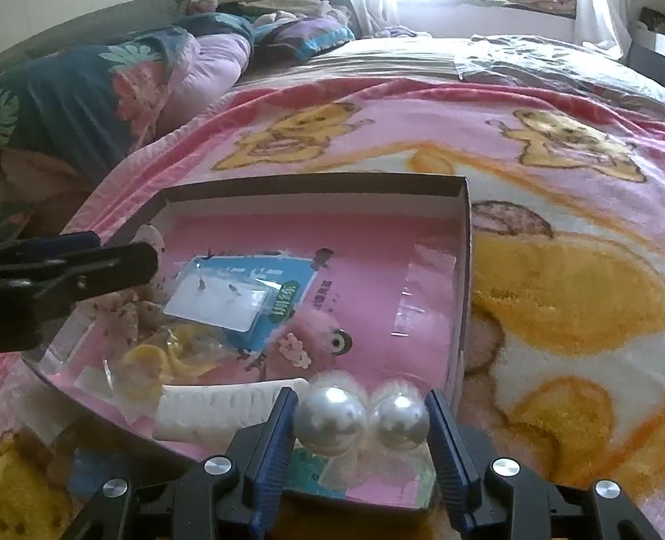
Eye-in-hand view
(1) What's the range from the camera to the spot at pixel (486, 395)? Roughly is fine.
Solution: about 6 in
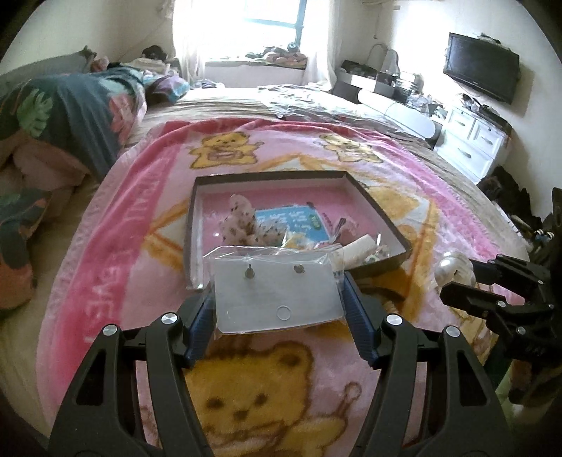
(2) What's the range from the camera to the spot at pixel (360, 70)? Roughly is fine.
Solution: about 89 in
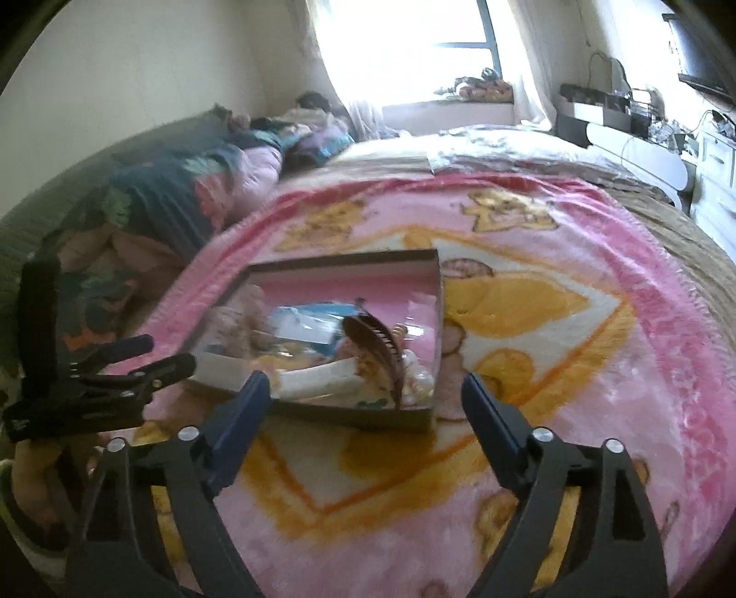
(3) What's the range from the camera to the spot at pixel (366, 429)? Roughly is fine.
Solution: about 9 in
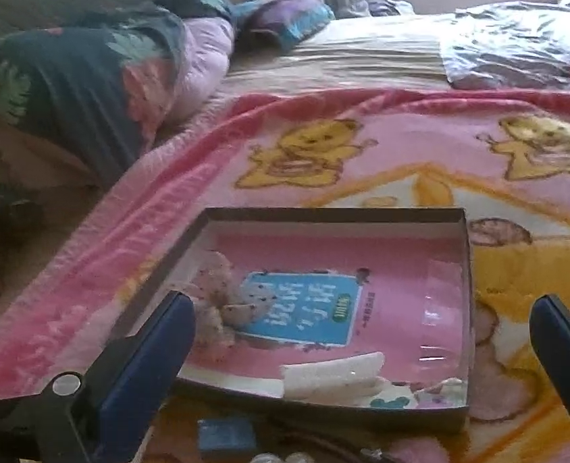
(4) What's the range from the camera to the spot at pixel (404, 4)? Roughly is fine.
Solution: about 88 in
